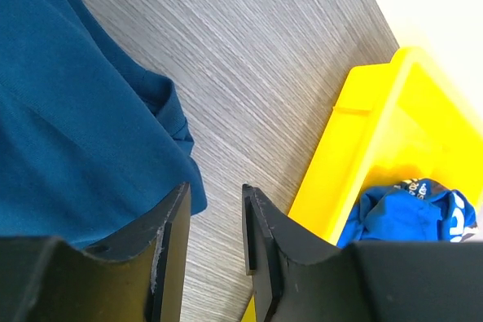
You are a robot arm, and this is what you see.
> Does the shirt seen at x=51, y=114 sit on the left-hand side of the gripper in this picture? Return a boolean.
True
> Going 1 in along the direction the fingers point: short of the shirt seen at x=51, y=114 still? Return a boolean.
False
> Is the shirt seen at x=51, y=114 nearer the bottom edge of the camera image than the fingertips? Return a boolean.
False
